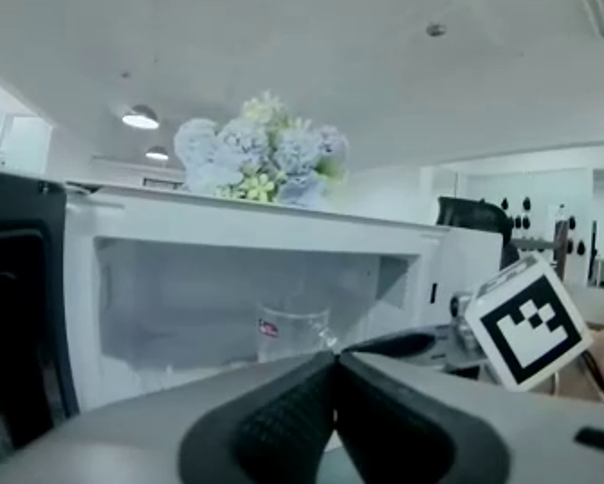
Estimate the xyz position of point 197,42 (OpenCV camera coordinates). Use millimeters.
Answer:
(-1527, -2699, 3120)

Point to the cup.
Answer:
(291, 336)

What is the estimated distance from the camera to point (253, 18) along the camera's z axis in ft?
9.013

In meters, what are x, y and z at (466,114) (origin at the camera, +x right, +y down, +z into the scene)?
(2.423, -1.890, 3.322)

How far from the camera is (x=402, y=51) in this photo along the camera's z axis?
10.170 ft

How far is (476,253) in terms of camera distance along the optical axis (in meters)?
0.276

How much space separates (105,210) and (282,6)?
3625 mm

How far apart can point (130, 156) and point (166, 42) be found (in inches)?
136.11

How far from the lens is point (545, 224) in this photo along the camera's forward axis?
371.2cm

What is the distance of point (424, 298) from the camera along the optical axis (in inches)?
10.77

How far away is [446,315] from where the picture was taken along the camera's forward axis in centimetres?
28.7

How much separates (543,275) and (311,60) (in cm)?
440.0

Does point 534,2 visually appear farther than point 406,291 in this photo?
Yes

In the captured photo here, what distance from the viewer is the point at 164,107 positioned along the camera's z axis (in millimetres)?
4836

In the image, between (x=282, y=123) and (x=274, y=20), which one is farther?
(x=274, y=20)

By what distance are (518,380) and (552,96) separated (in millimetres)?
4006

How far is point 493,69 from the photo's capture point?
279.9 cm

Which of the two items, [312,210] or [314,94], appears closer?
[312,210]
